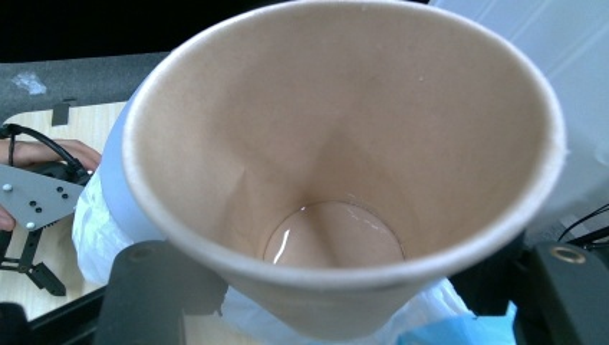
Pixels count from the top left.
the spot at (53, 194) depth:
0.275 m
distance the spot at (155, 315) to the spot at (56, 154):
0.339 m
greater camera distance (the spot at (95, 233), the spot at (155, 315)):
the spot at (95, 233)
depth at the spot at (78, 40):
1.245 m
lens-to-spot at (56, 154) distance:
0.307 m
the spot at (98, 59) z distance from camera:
1.422 m
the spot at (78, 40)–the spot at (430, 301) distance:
1.577 m
